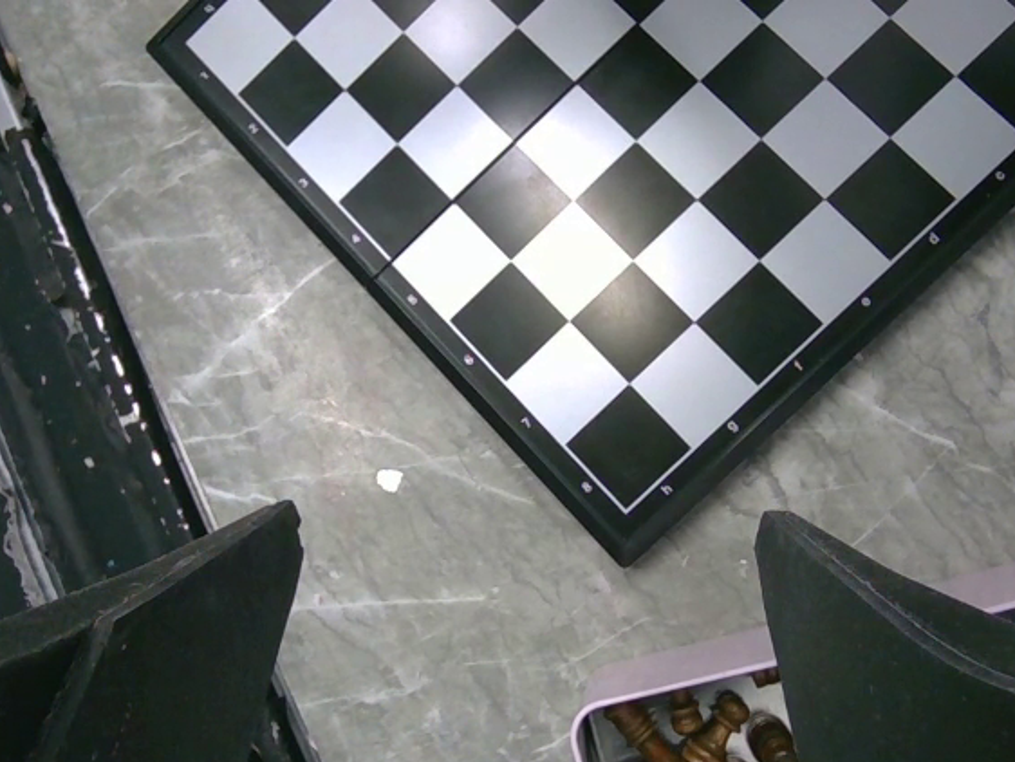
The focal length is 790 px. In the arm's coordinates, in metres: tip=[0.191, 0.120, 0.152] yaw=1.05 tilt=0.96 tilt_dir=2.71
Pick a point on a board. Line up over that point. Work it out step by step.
Board: pixel (643, 194)
Where the gripper would land: (587, 514)
Offset right in the picture: about 0.021 m
Offset up in the picture: about 0.116 m
Picture right, in the arm's axes = (cos(yaw), sin(yaw)) = (cos(1.05), sin(1.05)) = (0.498, 0.867)
Picture up, in the arm's axes = (-sin(yaw), cos(yaw)) = (-0.867, 0.498)
Move = offset right * picture right + offset up * picture up = 0.021 * (0.498, 0.867) + 0.116 * (-0.867, 0.498) = (-0.090, 0.076) m
New position = tip + move = (0.191, 0.120) + (-0.090, 0.076) = (0.101, 0.196) m
Length of the move = sqrt((-0.090)^2 + 0.076^2) = 0.118 m
Lined up already (within 0.02 m)? 0.118 >= 0.02, so no
